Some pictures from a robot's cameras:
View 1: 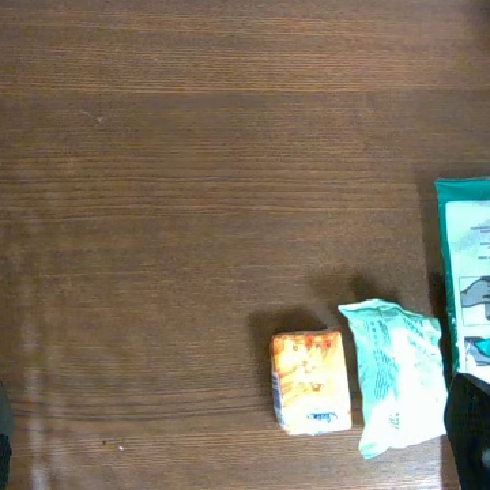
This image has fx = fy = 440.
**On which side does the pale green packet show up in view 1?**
right

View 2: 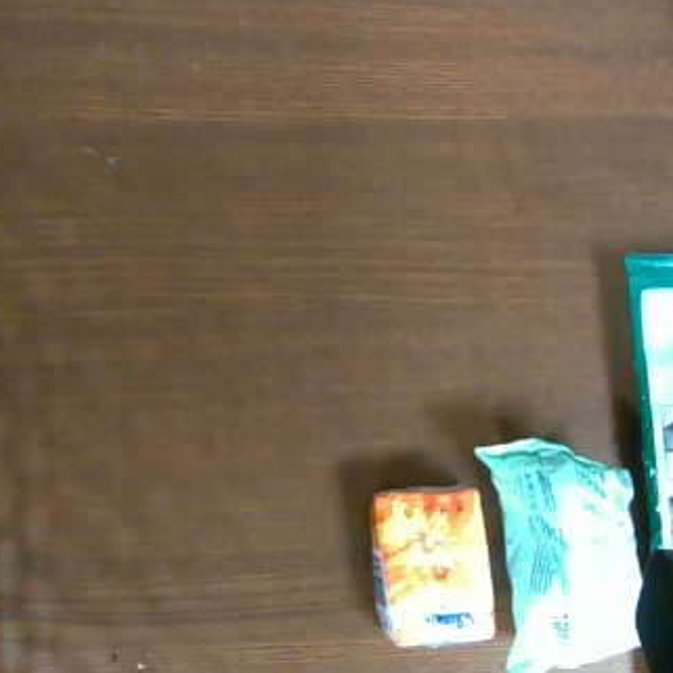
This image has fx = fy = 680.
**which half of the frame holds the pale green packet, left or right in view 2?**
right

